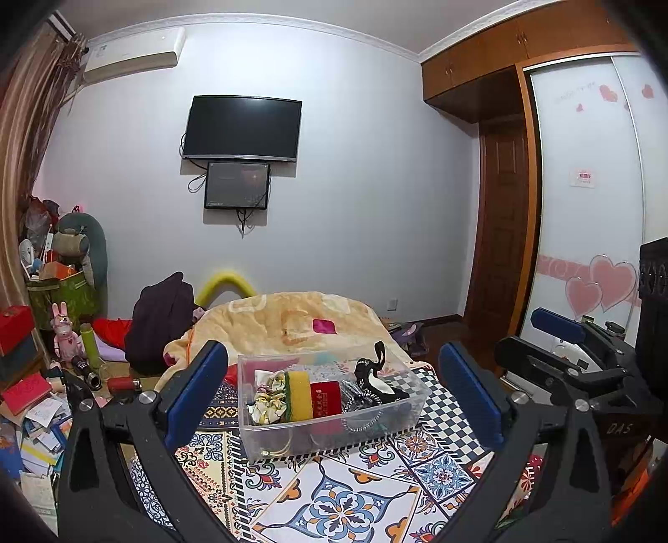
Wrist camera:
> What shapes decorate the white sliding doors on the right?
Pink hearts
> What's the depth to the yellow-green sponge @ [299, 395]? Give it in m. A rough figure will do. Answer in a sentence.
It's about 0.3 metres away.
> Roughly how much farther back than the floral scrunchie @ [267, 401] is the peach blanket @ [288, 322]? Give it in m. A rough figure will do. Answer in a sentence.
It's 0.6 metres deeper.
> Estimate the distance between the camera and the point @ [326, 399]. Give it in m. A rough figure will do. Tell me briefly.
Approximately 0.3 metres.
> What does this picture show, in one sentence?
A cluttered room where robotic gripper arms reach toward a clear plastic box of small items on a patterned cloth.
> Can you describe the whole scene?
A room with pale walls has a wall-mounted screen with a smaller dark panel below it, an air conditioner at the upper left and wooden cabinets at the right. In front, an open clear container of small items sits on a colourful patterned cloth, with a peach blanket behind it and dark gripper arms on both sides. Books, bags and other clutter are piled along the left.
